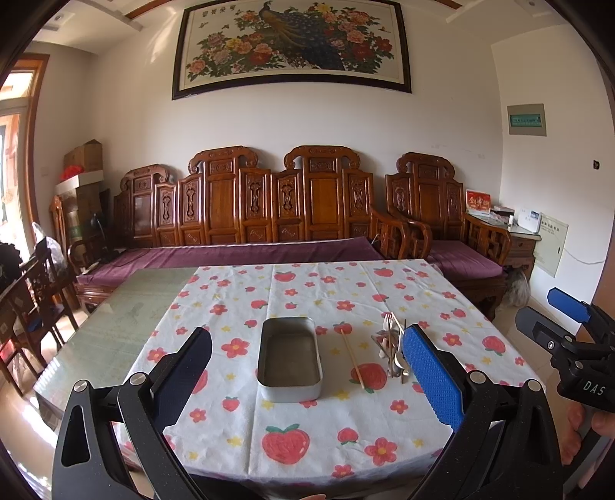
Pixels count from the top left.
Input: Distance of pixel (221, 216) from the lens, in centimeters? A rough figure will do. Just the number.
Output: 155
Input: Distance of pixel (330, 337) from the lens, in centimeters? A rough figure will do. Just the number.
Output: 57
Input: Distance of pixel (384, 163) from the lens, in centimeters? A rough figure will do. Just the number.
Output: 156
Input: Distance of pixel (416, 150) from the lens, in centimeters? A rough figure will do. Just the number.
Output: 151
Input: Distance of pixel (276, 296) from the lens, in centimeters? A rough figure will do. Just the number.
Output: 75
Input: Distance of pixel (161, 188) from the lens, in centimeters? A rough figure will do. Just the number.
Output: 150
